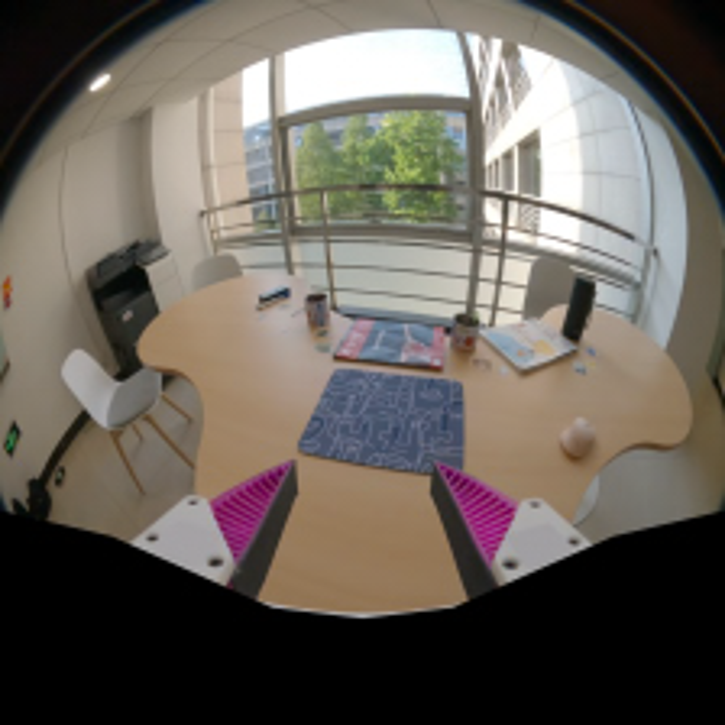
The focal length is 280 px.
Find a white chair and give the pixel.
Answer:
(114, 399)

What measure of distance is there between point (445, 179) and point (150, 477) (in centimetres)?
268.7

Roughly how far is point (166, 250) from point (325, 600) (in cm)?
230.4

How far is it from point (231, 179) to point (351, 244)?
166.8 cm

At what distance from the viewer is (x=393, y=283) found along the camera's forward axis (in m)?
2.178

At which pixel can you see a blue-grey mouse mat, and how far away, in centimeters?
[383,419], 55.0 centimeters

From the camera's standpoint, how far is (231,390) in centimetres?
64.8

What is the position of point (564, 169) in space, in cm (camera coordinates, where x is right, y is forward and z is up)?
(151.4, 128.3, 143.7)

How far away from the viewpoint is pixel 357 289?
2.245m

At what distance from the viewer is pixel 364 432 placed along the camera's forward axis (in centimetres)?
52.7

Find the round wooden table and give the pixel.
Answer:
(228, 383)

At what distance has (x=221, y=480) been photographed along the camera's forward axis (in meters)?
0.441

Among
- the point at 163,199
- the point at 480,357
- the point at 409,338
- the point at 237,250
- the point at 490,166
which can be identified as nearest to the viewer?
the point at 480,357

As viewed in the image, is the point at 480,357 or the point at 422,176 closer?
the point at 480,357

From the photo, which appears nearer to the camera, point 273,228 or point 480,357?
point 480,357

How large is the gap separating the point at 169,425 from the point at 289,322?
1329 millimetres

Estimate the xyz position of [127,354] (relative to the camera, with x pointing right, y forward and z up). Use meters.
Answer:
(-1.688, 1.494, 0.051)

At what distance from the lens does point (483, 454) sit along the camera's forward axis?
0.464 metres

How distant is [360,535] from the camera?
0.365 metres

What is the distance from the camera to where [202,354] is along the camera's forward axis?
2.595ft

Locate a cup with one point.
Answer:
(318, 315)
